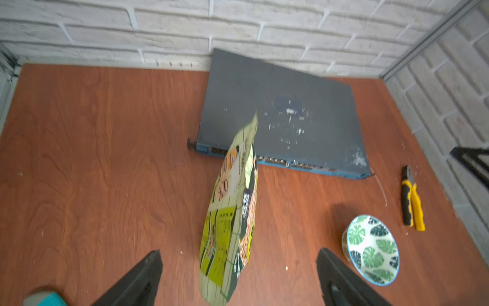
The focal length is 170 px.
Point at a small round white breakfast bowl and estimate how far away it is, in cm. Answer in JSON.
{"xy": [369, 244], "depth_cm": 39.6}
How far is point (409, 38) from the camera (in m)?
0.554
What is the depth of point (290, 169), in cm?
43.7
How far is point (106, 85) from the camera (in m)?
0.411
